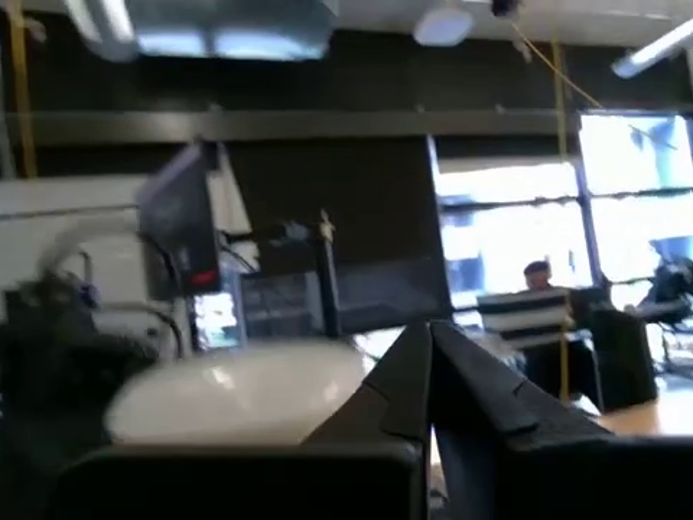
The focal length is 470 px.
**pixel [10, 80] or pixel [549, 224] nearer to camera**
pixel [10, 80]

**Between pixel [612, 123] and pixel [324, 291], which is nearer the lens?**
pixel [324, 291]

**Where along the depth axis is pixel [23, 483], counting from the camera?**
0.7ft

**Tell me the distance between the camera and pixel [526, 328].**
7.0ft

**How far away from the viewer does pixel [464, 299] sit?**
11.4ft

